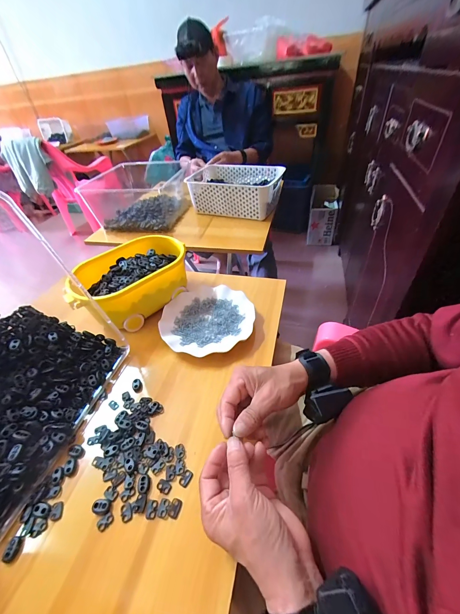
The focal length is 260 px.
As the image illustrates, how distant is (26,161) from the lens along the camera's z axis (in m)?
1.55

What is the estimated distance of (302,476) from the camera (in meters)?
0.34

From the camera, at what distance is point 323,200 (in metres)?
1.55

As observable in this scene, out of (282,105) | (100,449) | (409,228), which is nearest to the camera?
(100,449)

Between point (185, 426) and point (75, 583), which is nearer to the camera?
point (75, 583)

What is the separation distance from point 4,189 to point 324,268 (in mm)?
2581

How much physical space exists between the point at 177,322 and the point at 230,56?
1.90 meters

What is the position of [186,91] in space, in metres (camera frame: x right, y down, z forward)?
(-0.218, -1.083, 1.284)

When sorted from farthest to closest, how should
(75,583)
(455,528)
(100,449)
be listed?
1. (100,449)
2. (75,583)
3. (455,528)

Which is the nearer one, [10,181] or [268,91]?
[268,91]

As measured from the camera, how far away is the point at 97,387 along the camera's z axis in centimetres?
42.7

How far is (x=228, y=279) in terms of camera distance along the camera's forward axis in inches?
25.24

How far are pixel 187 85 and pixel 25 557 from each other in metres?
1.64

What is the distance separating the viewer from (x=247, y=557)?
220 millimetres

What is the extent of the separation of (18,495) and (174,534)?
7.91 inches

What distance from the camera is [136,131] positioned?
227.1 centimetres

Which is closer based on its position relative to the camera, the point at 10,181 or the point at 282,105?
the point at 282,105

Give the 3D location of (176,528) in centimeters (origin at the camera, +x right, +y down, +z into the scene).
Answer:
(-6.2, 25.4, 29.3)

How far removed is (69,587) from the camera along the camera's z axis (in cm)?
26.2

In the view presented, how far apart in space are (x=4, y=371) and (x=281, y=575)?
435 millimetres

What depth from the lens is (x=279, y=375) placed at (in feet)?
1.08

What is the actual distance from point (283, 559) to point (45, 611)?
0.24 metres

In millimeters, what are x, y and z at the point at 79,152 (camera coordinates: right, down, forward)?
(-1349, -1384, 2290)
